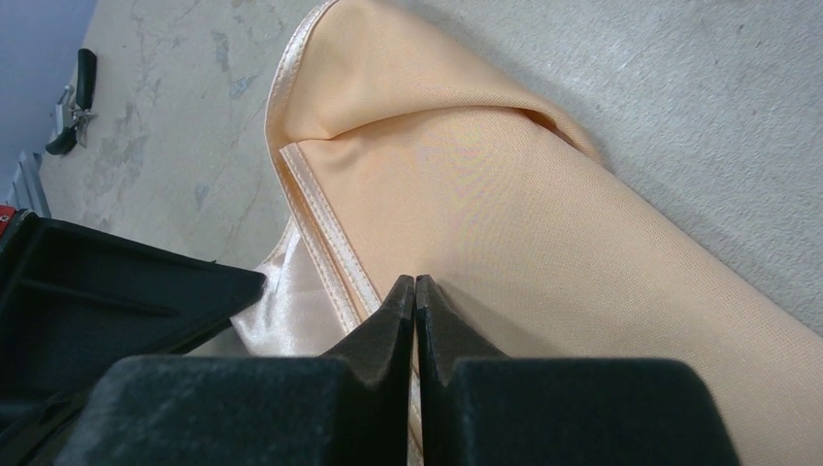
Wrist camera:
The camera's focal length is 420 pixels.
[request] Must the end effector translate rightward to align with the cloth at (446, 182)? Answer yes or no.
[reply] yes
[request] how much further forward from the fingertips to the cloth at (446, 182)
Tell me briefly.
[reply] Around 2.5 cm to go.
